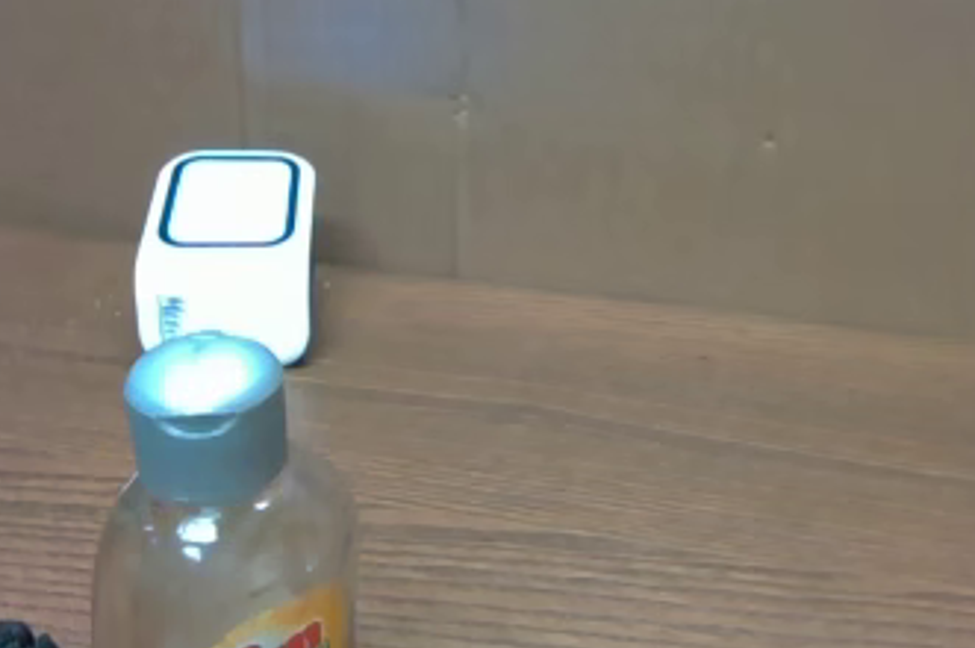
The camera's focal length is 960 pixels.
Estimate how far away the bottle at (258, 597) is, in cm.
20.6
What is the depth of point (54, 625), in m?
0.345
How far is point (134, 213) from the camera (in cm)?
68.5
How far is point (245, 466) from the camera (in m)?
0.196
